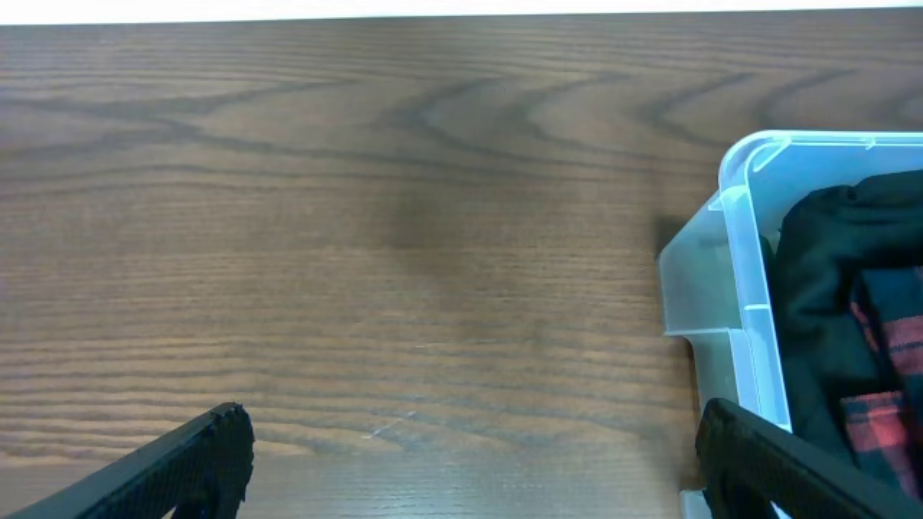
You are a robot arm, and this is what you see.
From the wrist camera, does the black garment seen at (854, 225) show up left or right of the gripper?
Right
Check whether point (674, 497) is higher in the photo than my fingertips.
No
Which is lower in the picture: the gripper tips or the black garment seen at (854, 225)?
The gripper tips
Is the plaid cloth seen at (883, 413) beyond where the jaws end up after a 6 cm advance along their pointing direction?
Yes
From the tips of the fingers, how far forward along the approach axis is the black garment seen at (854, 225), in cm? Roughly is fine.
17 cm
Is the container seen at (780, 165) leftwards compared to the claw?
No
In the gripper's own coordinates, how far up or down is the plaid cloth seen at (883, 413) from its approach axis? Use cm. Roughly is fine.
9 cm down
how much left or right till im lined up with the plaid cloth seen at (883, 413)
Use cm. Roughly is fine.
20 cm right
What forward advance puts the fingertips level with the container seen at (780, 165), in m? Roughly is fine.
0.17 m
